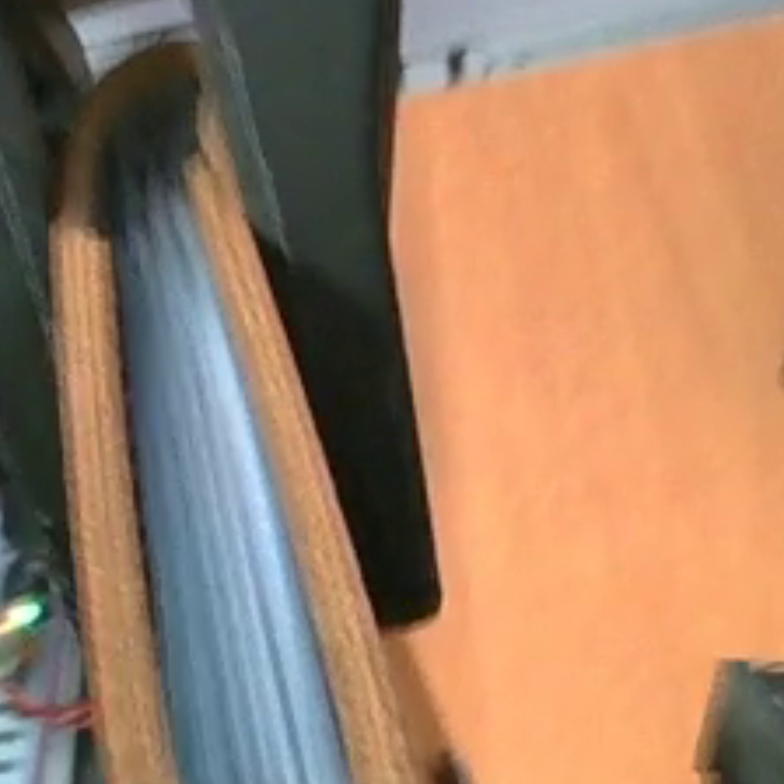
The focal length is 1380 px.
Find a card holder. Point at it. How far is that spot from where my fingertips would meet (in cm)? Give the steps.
Where the fingertips would meet: at (244, 747), depth ≈ 9.5 cm
Card holder: at (281, 775), depth ≈ 7.5 cm
Forward = object depth − fingertip depth = 7.5 − 9.5 = -2.0 cm
Right of the fingertips ≈ 0.2 cm
Down from the fingertips ≈ -0.6 cm
Straight-line distance = √(forward² + right² + down²) = √((-2.0)² + 0.2² + (-0.6)²) = 2.1 cm
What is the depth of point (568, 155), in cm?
58.6
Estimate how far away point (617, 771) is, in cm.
41.7
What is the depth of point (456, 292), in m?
0.557
